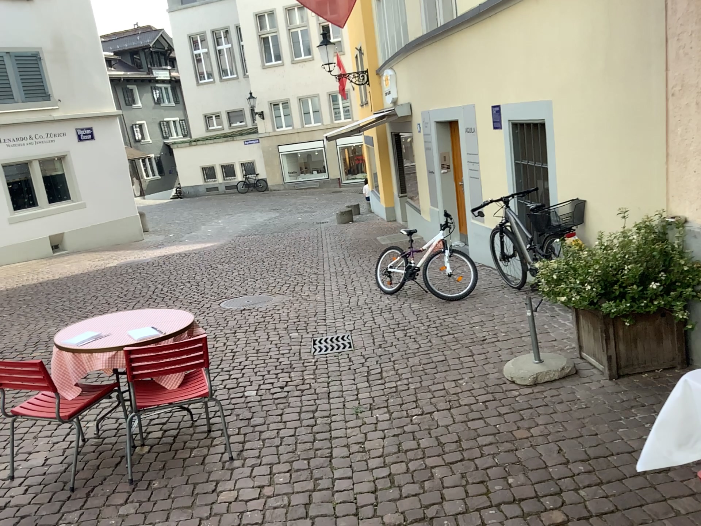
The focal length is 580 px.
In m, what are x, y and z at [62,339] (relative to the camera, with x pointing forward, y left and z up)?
(3.41, 1.64, -0.45)

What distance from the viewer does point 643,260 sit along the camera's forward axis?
3.63 m

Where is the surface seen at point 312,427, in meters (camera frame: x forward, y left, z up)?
(3.64, 0.20, -1.02)

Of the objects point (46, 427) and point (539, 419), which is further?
point (46, 427)

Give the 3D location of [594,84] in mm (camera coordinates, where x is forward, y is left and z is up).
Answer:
(4500, -1926, 1375)

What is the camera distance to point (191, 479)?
10.2 ft

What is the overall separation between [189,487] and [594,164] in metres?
3.79

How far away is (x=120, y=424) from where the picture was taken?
4.02 metres

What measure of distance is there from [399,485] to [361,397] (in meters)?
1.19

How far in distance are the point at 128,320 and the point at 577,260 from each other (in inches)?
118

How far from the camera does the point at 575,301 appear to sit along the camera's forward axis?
12.5ft

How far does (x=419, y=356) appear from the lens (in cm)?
467

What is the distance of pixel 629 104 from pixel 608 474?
103 inches

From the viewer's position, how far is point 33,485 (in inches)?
125

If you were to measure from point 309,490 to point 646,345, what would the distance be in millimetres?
2256

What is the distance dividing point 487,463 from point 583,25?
3496 millimetres

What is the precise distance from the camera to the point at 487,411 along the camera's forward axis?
3477 millimetres

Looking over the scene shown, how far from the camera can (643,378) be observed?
141 inches

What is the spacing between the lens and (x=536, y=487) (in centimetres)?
262
